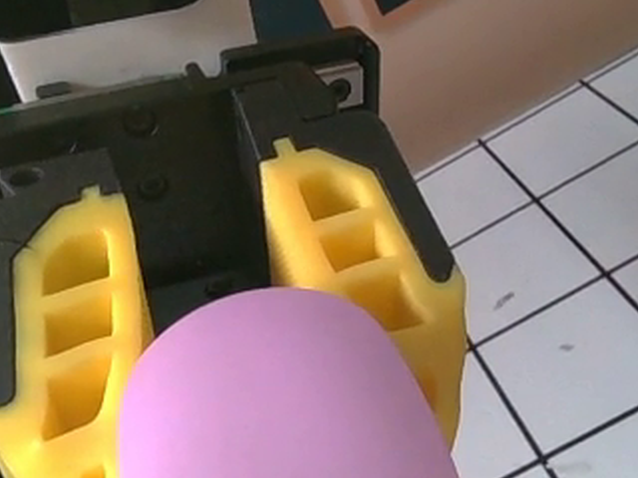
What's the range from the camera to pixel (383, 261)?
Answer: around 13.1cm
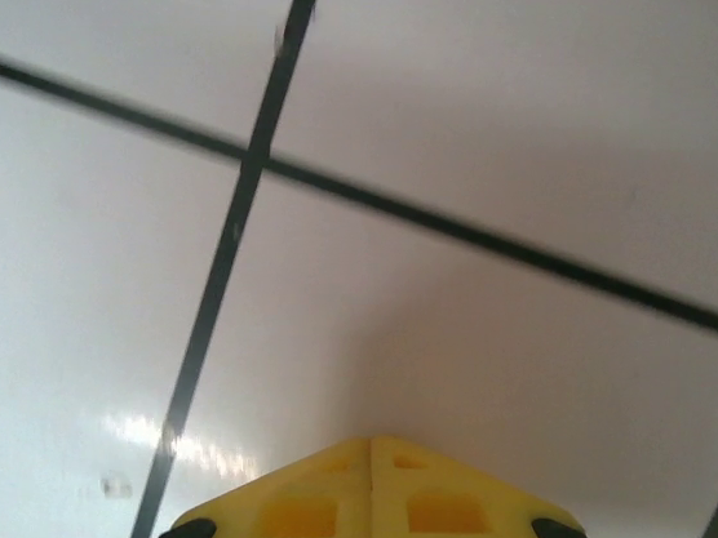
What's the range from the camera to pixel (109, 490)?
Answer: around 10.1cm
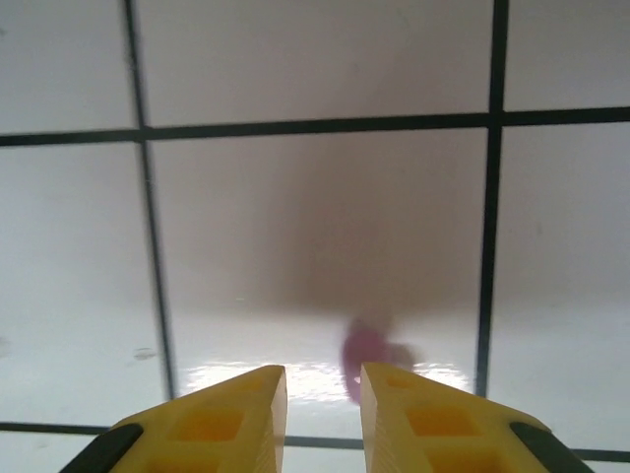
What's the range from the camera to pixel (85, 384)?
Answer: around 13.3cm
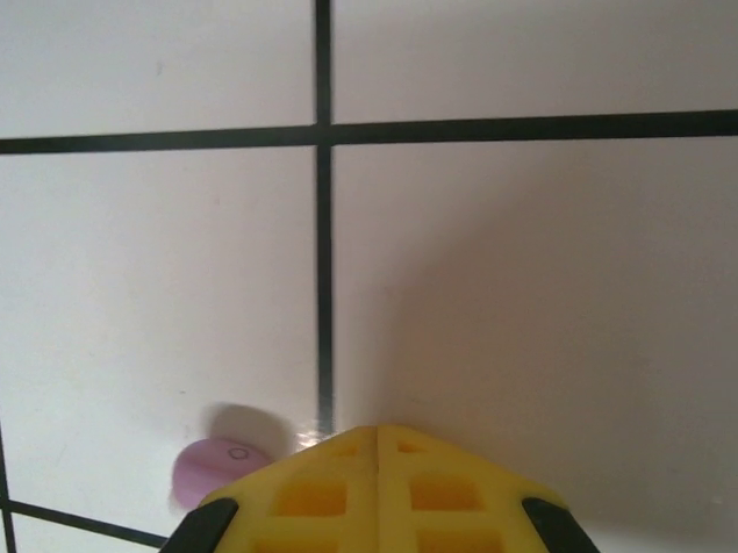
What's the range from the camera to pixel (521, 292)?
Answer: around 8.3cm
